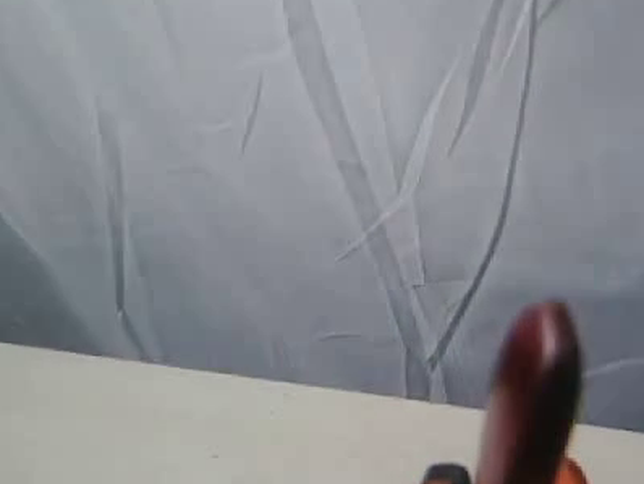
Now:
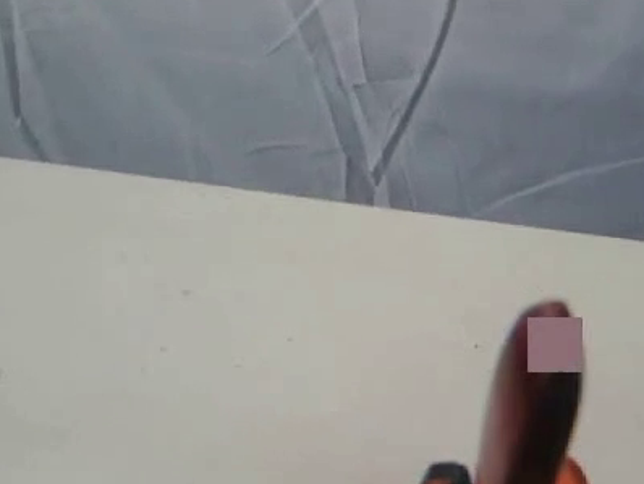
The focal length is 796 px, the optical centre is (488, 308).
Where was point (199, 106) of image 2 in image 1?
[278, 301]
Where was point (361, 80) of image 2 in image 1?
[420, 281]
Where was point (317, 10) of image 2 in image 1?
[383, 224]
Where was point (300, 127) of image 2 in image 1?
[365, 319]
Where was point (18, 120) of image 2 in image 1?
[120, 313]
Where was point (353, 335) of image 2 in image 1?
out of view
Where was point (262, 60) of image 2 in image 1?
[335, 264]
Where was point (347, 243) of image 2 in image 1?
[402, 441]
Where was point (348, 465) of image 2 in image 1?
out of view
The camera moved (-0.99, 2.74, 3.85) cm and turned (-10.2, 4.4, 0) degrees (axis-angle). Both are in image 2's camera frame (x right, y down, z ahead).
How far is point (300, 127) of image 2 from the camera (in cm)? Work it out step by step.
Match in image 1: (365, 319)
Lens distortion: small
Without the rotation = (365, 319) rotated by (10.2, -4.4, 0) degrees = (299, 175)
Disparity in y = 175 - 127 = 48 px
Pixels from centre = 175 - 308 = -133 px
Depth = (focal length · move down - pixels from centre · move ahead) / disparity = (796 · 2.74 - (-133) · 3.85) / 48 = (2181.04 - (-512.05)) / 48 = 2693.09 / 48 = 56.1 cm
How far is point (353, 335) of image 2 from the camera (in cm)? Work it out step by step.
Match in image 1: out of view, so can't triangulate
Depth by eye ≈ 34.5 cm
